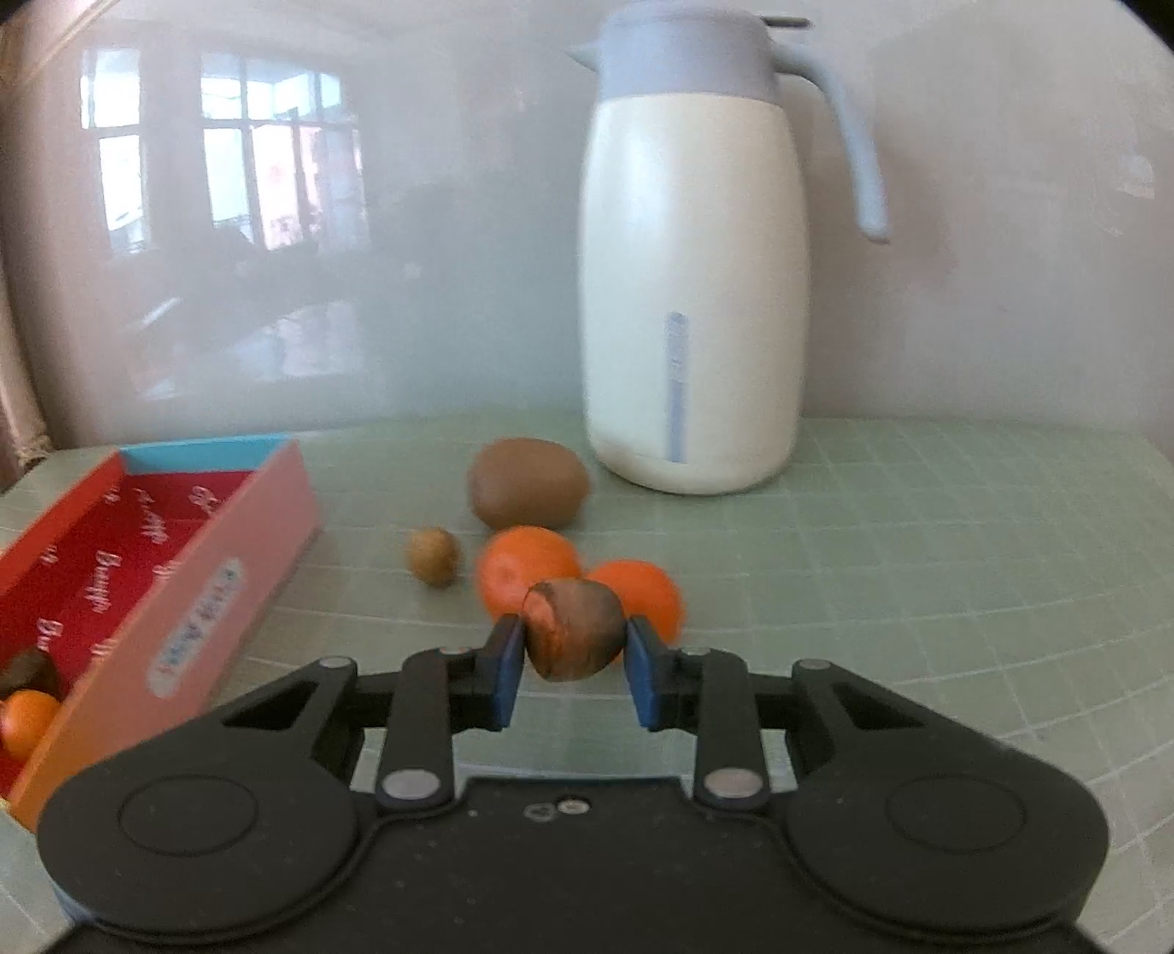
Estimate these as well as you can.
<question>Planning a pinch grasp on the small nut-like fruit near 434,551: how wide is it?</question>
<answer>2.5 cm</answer>
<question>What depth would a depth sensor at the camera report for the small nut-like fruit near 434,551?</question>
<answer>23.2 cm</answer>
